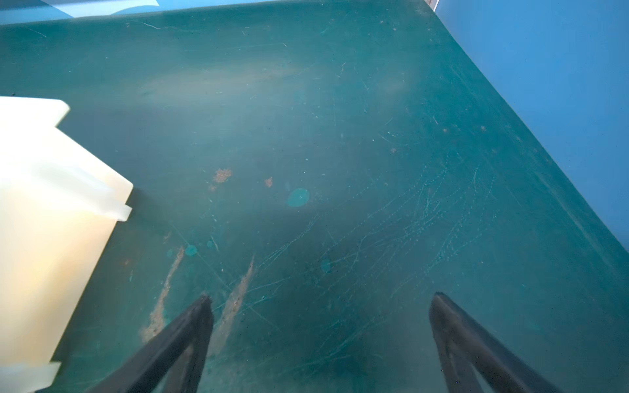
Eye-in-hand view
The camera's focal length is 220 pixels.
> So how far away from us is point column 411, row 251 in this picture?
About 16.8 cm from the camera.
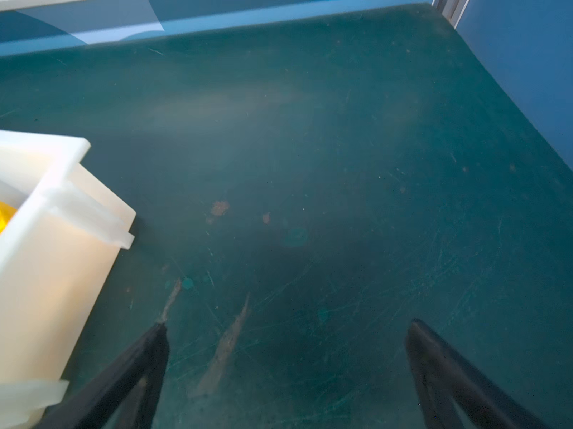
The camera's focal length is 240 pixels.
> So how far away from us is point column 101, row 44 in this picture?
About 34.0 cm from the camera.
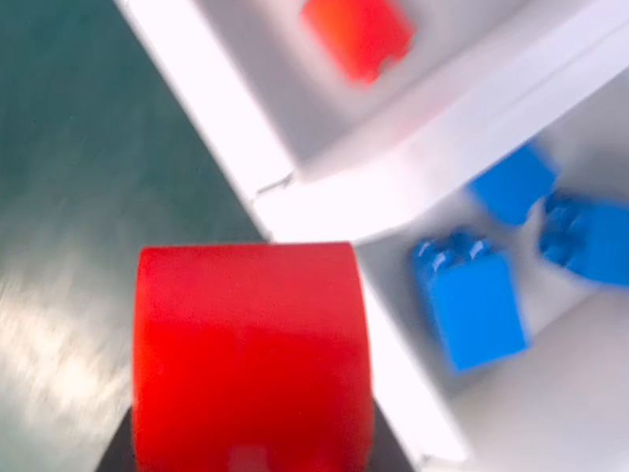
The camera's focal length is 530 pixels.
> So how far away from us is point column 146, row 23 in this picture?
About 19.4 cm from the camera.
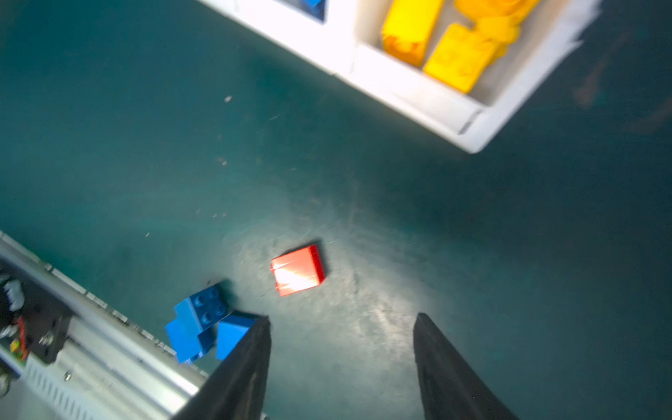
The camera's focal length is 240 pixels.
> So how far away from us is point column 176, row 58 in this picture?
About 26.1 cm from the camera.
